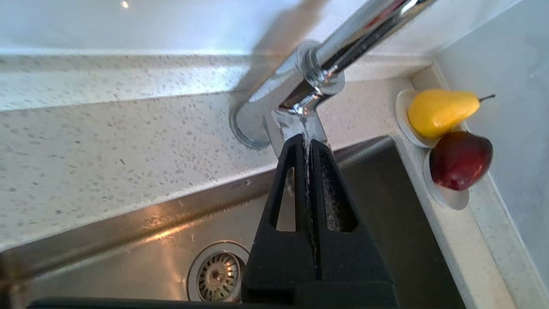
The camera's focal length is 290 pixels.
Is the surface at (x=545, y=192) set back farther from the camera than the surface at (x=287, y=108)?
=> yes
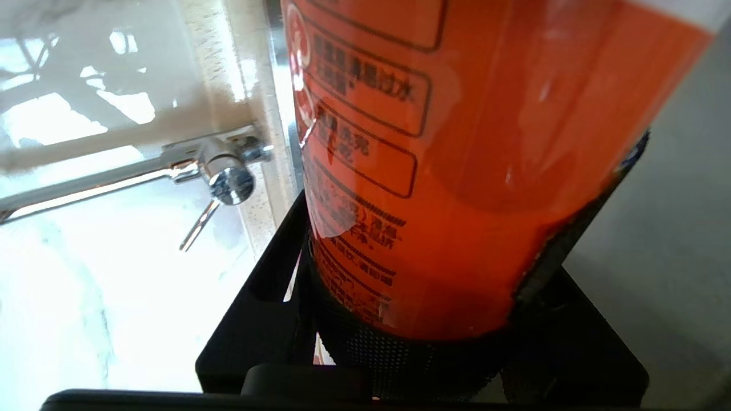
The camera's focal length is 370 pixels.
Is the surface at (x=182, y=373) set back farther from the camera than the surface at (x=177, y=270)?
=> yes
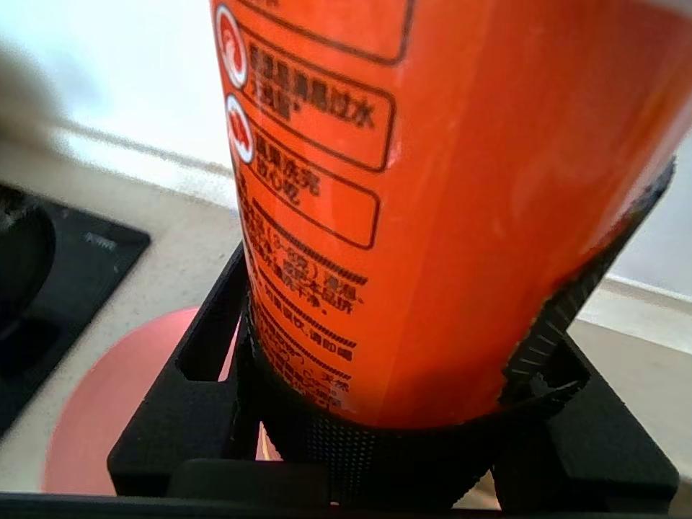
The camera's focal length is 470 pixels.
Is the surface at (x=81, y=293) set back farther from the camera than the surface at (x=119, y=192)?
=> no
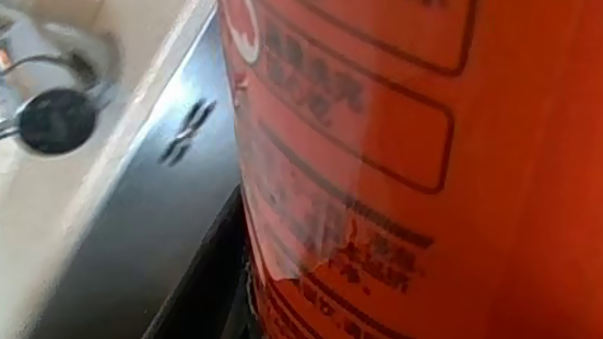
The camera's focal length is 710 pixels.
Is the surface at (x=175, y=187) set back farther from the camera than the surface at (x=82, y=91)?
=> yes
